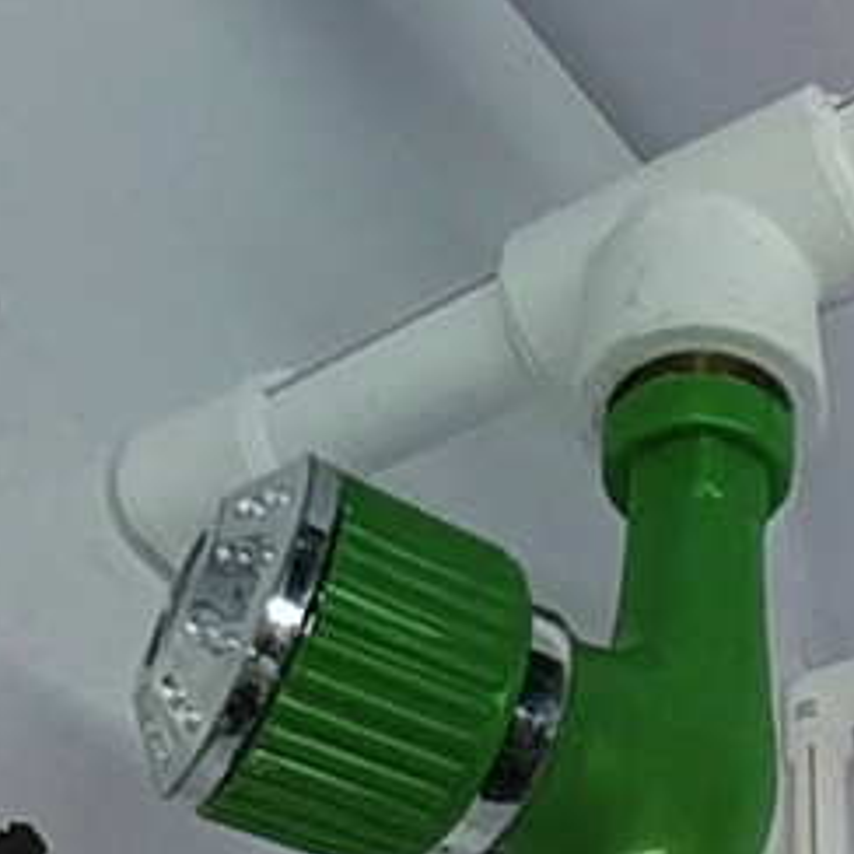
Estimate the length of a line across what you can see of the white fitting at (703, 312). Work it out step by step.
Physical size ≈ 3.6 cm
Edge pixels: (580, 310), (818, 314)
Apparent size = sqrt((818 - 580)^2 + (314 - 310)^2) = 238 px
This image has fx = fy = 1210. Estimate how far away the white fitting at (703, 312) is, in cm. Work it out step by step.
Distance from the camera = focal length * physical size / apparent size = 1210 * 3.6 / 238 = 18.3 cm
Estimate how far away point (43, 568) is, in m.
0.239
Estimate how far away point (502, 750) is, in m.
0.111
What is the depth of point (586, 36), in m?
0.652
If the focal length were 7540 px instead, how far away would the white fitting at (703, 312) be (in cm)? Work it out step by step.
Distance from the camera = focal length * physical size / apparent size = 7540 * 3.6 / 238 = 114.1 cm
